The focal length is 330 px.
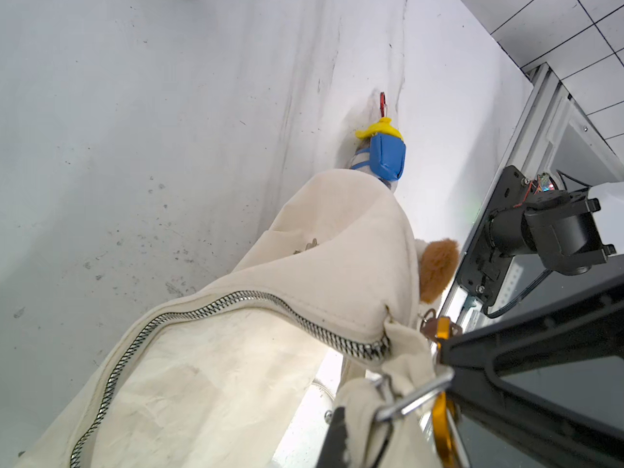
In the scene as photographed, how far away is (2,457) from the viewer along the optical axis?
290mm

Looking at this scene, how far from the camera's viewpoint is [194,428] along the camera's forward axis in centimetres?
29.7

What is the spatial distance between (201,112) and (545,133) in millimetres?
512

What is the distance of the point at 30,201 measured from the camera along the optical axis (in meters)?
0.31

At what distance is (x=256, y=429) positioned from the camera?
1.062ft

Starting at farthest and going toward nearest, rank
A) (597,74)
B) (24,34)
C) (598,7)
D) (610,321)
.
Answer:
1. (597,74)
2. (598,7)
3. (24,34)
4. (610,321)

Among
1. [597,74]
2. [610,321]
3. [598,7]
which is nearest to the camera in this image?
[610,321]

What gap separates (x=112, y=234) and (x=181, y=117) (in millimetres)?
124

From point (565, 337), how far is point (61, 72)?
40.6 cm

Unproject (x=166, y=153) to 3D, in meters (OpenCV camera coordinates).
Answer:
(-0.139, -0.074, 0.337)

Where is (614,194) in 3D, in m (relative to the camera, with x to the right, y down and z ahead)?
(0.295, -0.036, 0.288)

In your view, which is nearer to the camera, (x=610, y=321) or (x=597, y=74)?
(x=610, y=321)

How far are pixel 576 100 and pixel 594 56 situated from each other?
79 mm

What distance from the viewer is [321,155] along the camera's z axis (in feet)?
1.26

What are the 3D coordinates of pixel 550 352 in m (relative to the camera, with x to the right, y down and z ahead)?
(0.067, 0.031, 0.085)

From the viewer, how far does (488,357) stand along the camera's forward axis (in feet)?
0.29

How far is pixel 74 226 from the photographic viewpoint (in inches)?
12.33

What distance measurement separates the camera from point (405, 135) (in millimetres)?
419

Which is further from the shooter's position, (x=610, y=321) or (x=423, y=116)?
(x=423, y=116)

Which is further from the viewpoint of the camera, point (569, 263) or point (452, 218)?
point (452, 218)

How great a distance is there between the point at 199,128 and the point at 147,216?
0.10 m

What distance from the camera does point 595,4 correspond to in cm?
40.8
